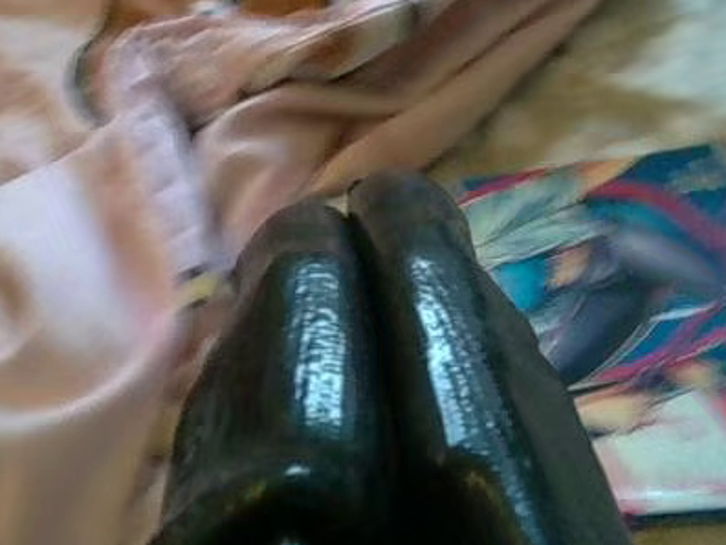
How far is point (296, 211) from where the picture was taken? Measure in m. 0.087 meters
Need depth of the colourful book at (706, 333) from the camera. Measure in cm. 26.7 centimeters
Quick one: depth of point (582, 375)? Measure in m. 0.268 meters
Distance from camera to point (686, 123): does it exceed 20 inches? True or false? false
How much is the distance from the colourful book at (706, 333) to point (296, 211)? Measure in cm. 22.4 centimeters
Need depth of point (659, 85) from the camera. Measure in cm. 34.6 centimeters
